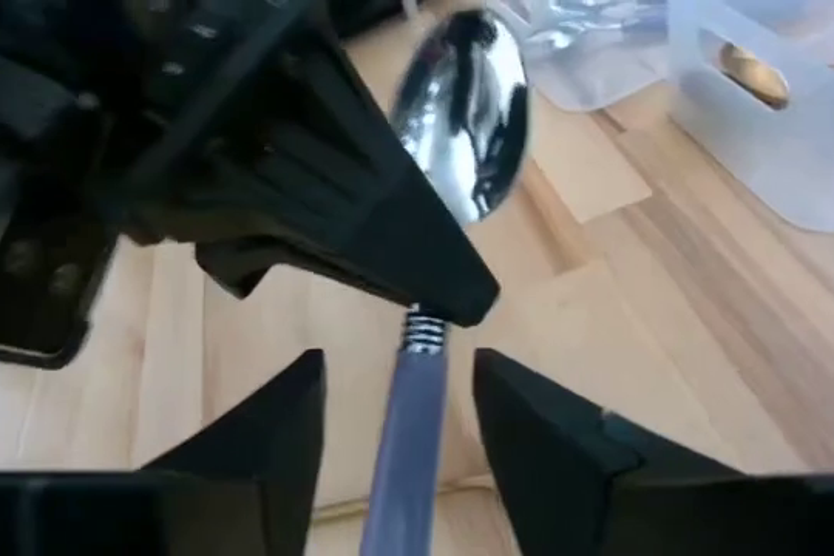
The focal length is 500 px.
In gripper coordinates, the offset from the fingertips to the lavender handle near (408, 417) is zero millimetres left, eleven millimetres down and three millimetres back.
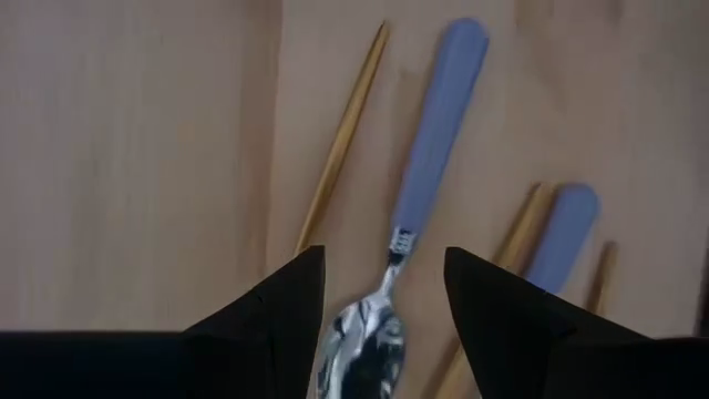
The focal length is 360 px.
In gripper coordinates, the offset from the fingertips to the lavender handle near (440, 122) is twenty-two millimetres right, thirty-eight millimetres up and forty-three millimetres forward.
